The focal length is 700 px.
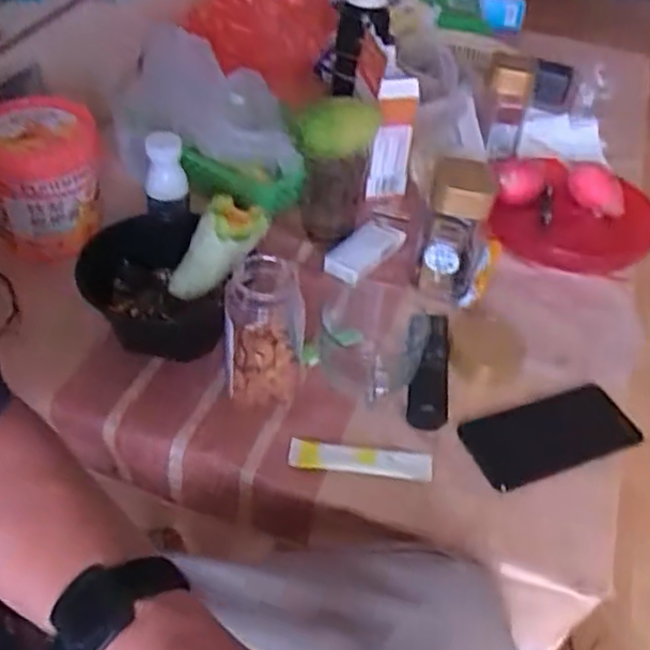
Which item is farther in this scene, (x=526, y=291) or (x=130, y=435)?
(x=526, y=291)

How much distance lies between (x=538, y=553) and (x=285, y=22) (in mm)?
873

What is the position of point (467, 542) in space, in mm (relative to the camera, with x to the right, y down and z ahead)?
(114, 174, 557)

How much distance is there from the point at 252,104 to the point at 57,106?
0.236 m

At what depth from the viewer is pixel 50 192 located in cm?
70.3

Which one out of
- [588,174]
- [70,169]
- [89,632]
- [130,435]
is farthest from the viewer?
[588,174]

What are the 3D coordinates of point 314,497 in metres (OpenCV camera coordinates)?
(-0.009, 0.145, 0.584)

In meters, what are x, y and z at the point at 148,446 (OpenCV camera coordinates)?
(-0.157, 0.107, 0.616)

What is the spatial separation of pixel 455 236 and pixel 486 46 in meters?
0.552

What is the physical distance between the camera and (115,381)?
0.656 metres

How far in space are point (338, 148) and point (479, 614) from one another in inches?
18.15

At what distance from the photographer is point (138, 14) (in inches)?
43.54

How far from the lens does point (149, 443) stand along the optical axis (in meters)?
0.616

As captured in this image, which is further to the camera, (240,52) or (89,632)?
(240,52)

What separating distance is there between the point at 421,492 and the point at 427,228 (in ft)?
0.946

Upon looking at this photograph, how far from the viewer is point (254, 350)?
2.045ft

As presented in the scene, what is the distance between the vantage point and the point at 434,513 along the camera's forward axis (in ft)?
1.880

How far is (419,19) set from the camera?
1.142 meters

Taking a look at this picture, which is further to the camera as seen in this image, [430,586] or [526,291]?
[526,291]

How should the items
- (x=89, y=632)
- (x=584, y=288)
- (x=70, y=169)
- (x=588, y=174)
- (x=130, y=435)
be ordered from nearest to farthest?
1. (x=89, y=632)
2. (x=130, y=435)
3. (x=70, y=169)
4. (x=584, y=288)
5. (x=588, y=174)

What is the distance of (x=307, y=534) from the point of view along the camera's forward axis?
613 mm

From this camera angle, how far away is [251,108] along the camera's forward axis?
880 mm

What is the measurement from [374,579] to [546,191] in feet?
1.980
